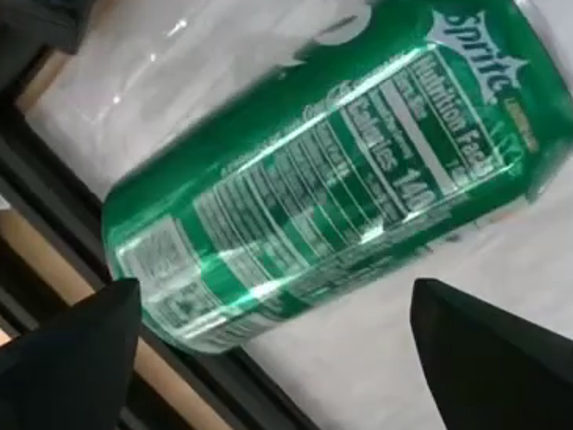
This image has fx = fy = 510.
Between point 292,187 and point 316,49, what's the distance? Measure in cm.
approx. 3.4cm
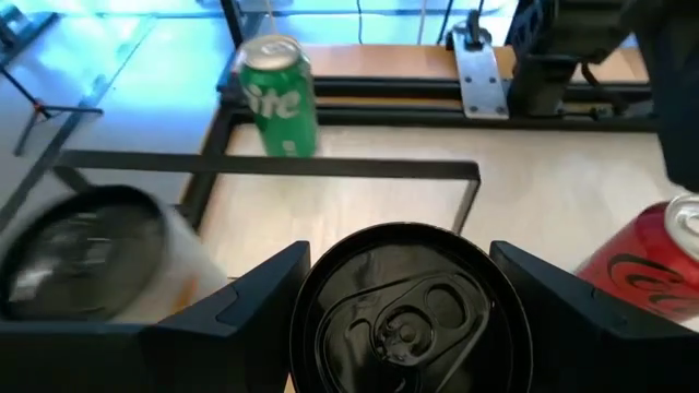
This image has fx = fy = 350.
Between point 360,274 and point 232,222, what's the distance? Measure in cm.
approx. 29.1cm
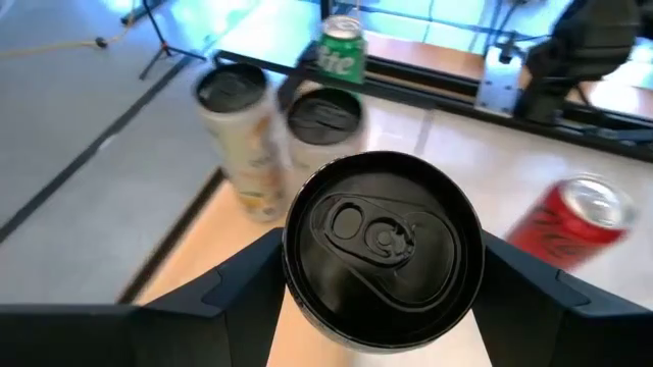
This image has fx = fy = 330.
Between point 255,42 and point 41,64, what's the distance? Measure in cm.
approx. 126.0cm
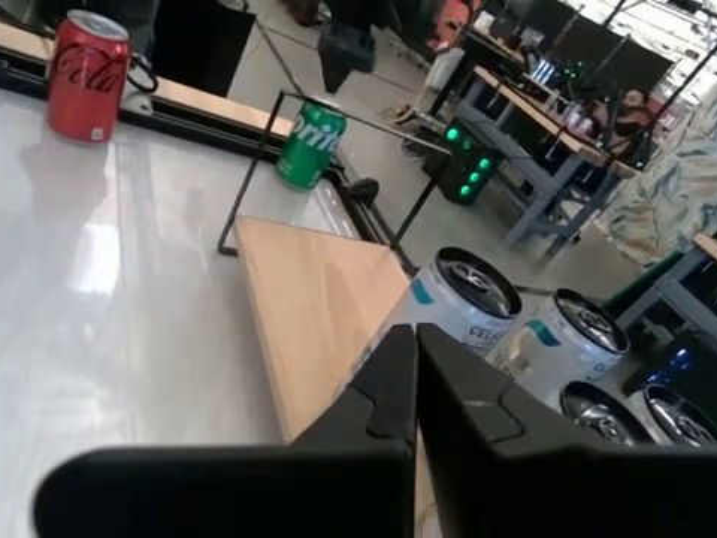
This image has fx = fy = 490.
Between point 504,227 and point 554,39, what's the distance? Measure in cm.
approx. 164.7cm
